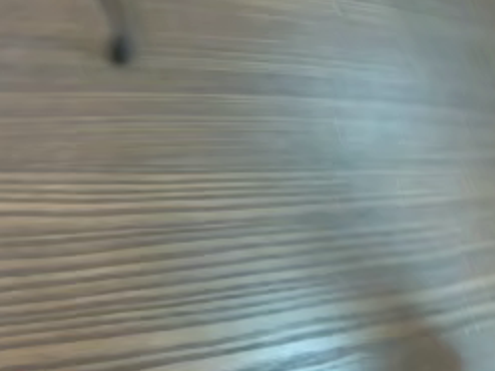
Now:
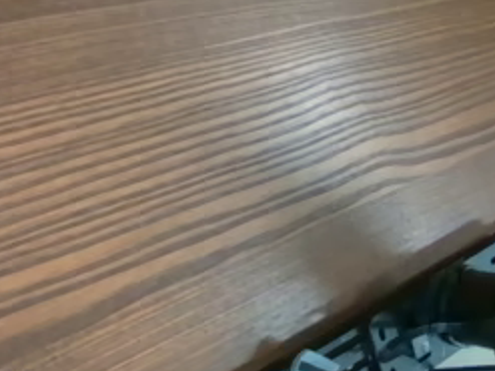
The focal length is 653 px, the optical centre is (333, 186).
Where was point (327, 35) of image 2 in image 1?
[493, 167]
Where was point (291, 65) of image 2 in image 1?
[455, 189]
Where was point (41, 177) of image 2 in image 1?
[220, 246]
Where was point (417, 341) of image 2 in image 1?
out of view
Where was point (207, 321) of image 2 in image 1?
out of view
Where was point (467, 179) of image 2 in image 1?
out of view
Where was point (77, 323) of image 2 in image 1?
out of view
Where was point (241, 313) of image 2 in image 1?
out of view
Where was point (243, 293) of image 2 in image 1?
out of view
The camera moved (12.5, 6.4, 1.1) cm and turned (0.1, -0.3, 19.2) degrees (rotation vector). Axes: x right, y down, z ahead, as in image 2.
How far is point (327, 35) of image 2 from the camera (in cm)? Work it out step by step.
In image 1: (493, 167)
Lens distortion: small
With the camera's turn undone = (493, 167) rotated by (-0.1, 0.3, -19.2) degrees = (482, 116)
Shift in x = 482 - 327 = 155 px
Pixels from centre = 482 - 333 = 149 px
Depth = (focal length * move right - pixels from centre * move ahead) / shift = (653 * 12.5 - 149 * 1.1) / 155 = (8162.5 - 163.9) / 155 = 7998.6 / 155 = 51.6 cm
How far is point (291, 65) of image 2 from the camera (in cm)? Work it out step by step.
In image 1: (455, 189)
Lens distortion: small
With the camera's turn undone = (455, 189) rotated by (-0.1, 0.3, -19.2) degrees = (453, 149)
Shift in x = 453 - 291 = 162 px
Pixels from centre = 453 - 333 = 120 px
Depth = (focal length * move right - pixels from centre * move ahead) / shift = (653 * 12.5 - 120 * 1.1) / 162 = (8162.5 - 132) / 162 = 8030.5 / 162 = 49.6 cm
